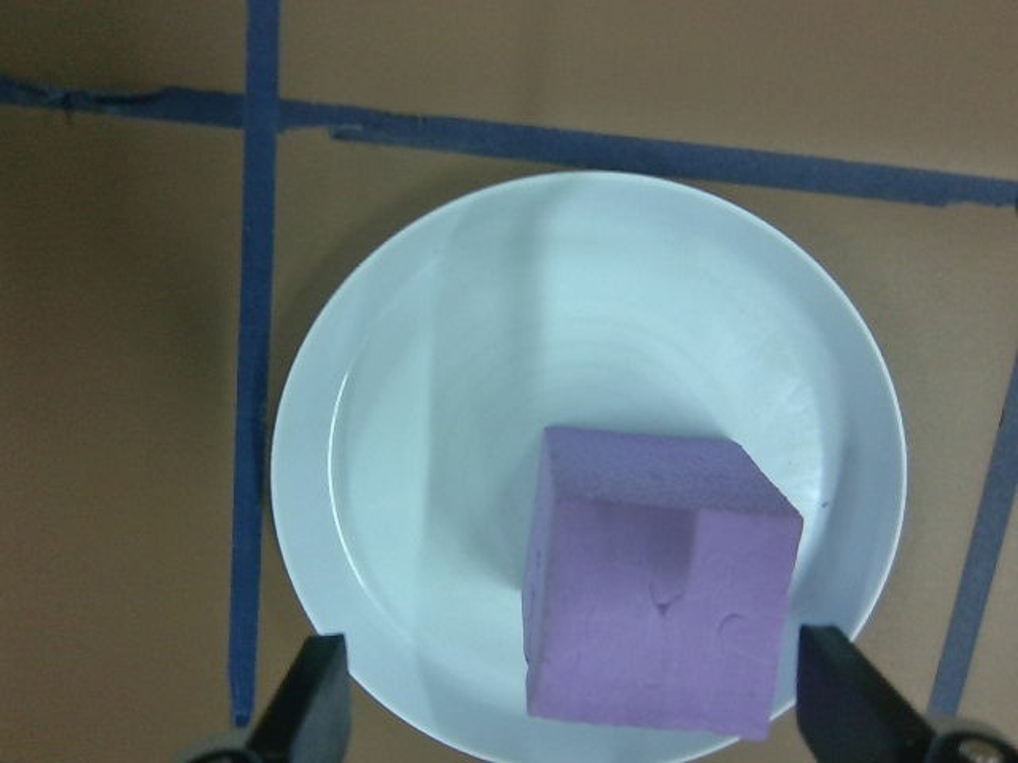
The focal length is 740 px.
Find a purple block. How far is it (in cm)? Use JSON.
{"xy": [659, 598], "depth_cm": 17.3}
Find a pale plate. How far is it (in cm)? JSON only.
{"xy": [414, 479], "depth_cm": 23.4}
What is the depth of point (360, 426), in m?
0.229
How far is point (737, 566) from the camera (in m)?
0.171
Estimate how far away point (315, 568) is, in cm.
23.2
